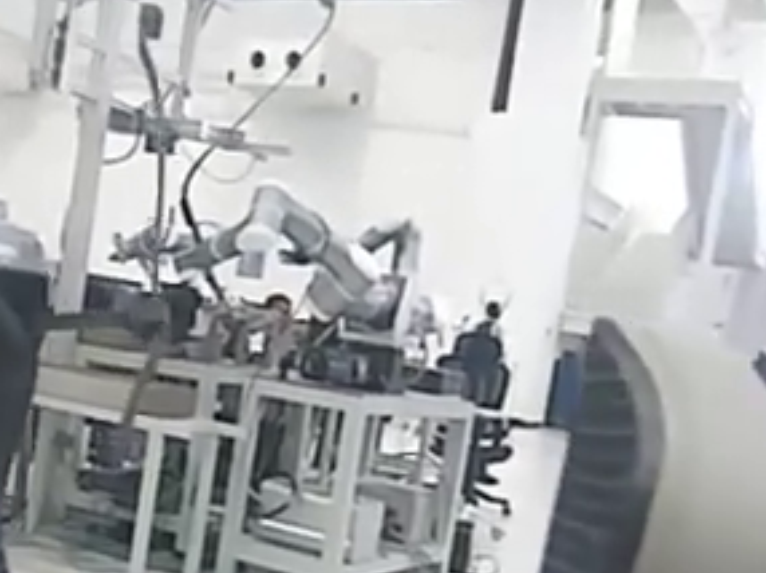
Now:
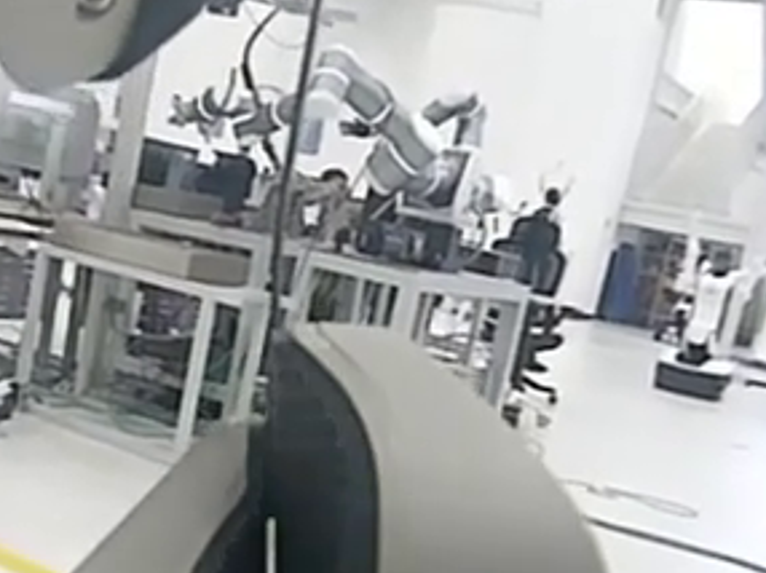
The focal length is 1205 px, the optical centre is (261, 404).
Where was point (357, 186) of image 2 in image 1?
[300, 311]
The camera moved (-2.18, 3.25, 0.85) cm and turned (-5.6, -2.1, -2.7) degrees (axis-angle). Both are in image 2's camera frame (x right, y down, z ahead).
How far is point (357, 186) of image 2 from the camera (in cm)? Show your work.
Same point in image 1: (300, 311)
Lens distortion: small
Without the rotation = (300, 311) rotated by (5.6, 2.1, 2.7) degrees = (352, 194)
Shift in y = 194 − 186 = 8 px, too small to triangulate
Estimated depth ≈ 440.9 cm
